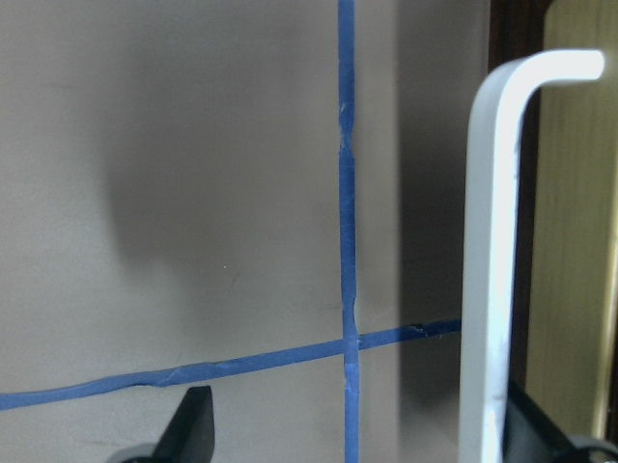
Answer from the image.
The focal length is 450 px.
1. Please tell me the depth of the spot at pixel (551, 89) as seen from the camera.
About 163 mm.
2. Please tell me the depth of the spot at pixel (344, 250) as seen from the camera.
About 277 mm.
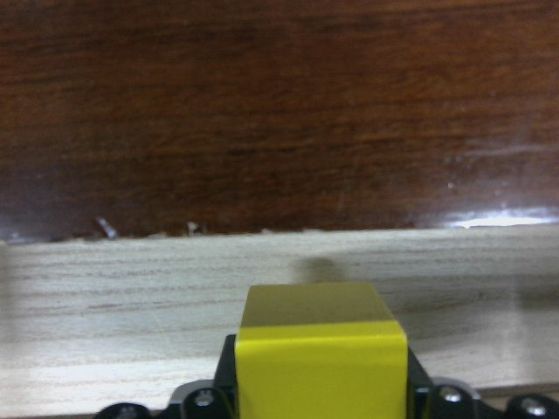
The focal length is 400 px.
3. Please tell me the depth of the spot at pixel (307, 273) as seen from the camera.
About 193 mm.
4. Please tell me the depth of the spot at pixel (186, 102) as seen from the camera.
About 99 mm.
